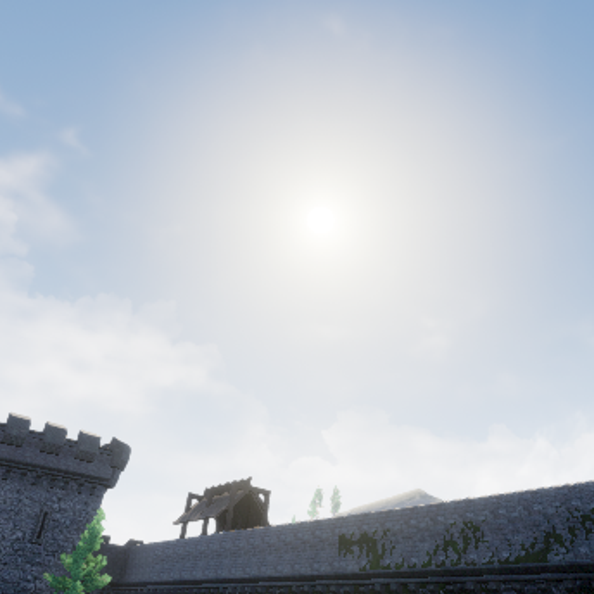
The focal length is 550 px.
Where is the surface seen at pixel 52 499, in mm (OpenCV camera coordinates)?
(-17034, 14291, 41454)

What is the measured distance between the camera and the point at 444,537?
22.8m

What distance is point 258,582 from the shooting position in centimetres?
3147

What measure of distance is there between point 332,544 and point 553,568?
1169cm

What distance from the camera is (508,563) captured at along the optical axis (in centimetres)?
2019

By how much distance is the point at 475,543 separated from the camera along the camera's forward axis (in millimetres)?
21548

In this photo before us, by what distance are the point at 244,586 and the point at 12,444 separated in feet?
64.0

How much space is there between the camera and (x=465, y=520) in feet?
73.1

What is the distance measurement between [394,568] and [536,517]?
23.7ft

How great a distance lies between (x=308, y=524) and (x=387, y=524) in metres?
5.78

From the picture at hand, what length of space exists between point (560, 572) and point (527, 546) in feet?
4.47

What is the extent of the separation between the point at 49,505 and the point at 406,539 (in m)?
28.1

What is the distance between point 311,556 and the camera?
2863 cm

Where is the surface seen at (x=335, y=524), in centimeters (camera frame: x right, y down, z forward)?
(213, 1130, 2810)

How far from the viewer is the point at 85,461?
4317 cm

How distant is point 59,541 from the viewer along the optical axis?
134 feet

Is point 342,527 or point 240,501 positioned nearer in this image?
point 342,527

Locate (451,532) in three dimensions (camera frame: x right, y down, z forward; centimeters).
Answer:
(645, 959, 2259)

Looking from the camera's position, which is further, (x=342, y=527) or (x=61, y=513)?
(x=61, y=513)

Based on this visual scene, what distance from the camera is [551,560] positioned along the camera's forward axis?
62.3 ft
